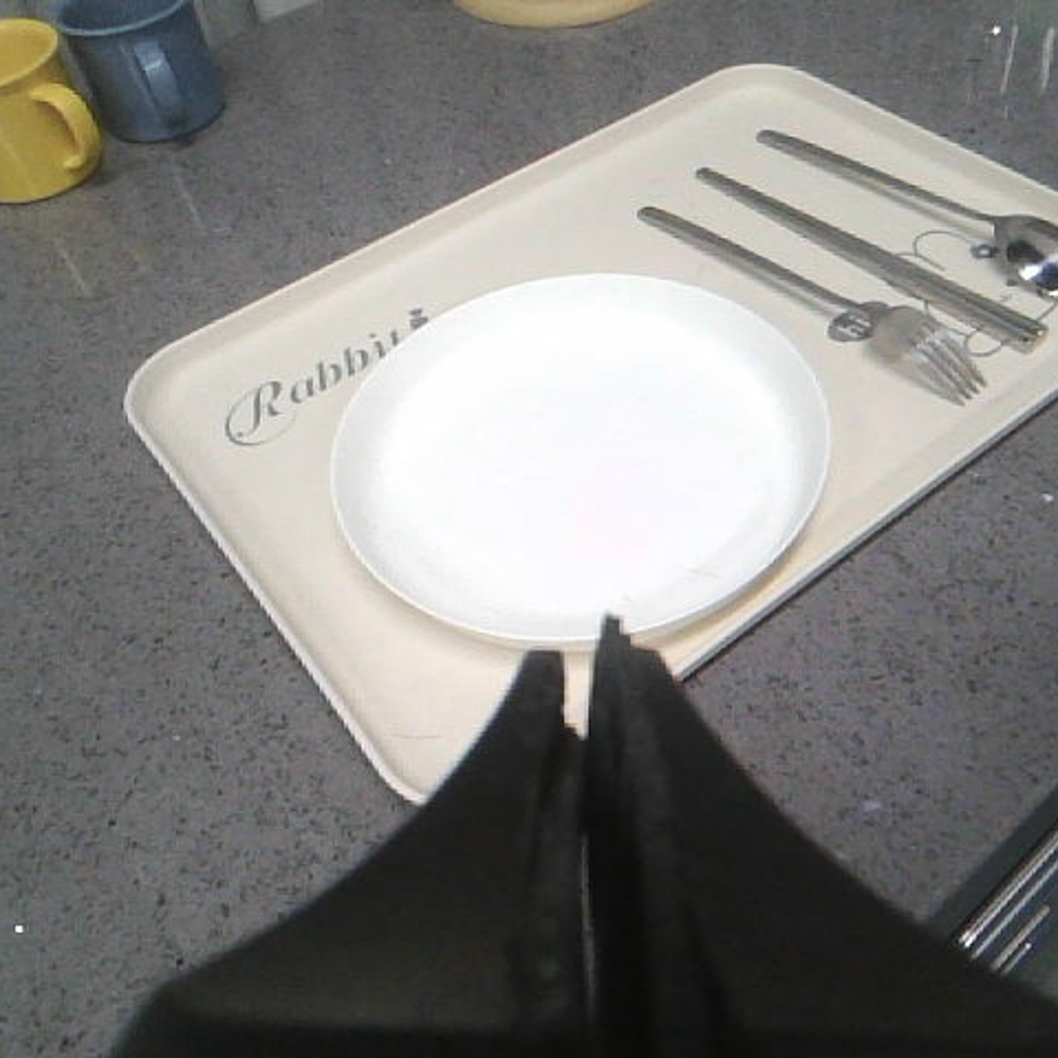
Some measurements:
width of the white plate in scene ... 18.0 cm
